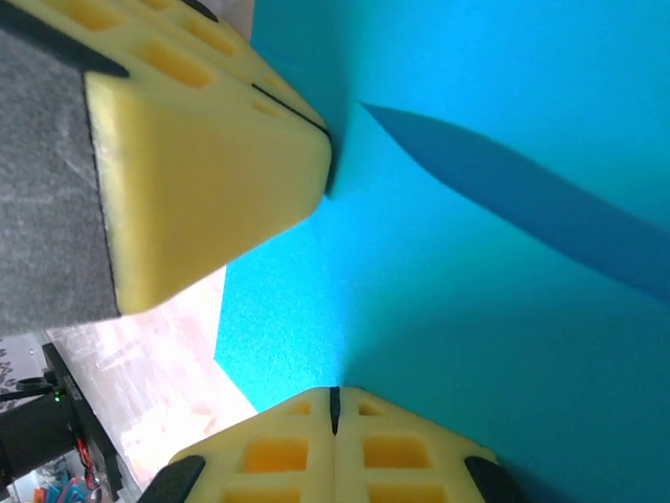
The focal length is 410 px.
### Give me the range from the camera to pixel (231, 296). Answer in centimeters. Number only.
11.7

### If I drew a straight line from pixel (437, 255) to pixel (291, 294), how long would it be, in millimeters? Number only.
42

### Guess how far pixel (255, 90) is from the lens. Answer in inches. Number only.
2.6

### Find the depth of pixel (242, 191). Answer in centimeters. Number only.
6.2

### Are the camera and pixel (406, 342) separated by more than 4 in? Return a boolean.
False

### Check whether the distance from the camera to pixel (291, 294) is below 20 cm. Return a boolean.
True

